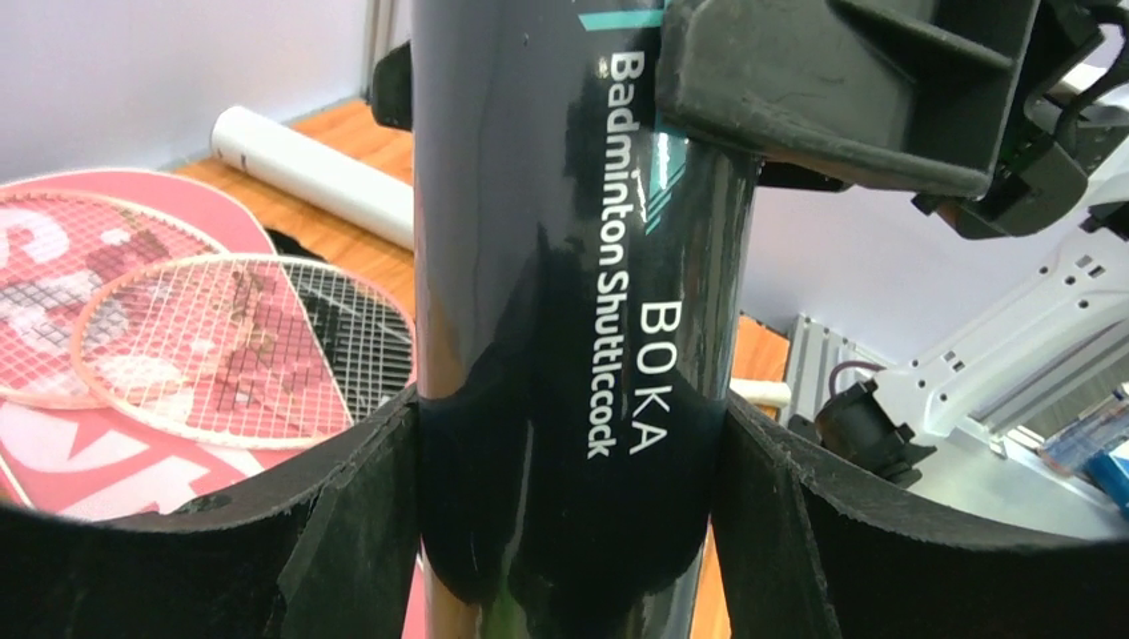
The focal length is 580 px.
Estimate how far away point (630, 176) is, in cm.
8.8
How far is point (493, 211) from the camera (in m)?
0.09
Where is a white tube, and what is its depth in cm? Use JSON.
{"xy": [330, 180], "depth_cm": 61.7}
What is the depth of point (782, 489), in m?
0.09
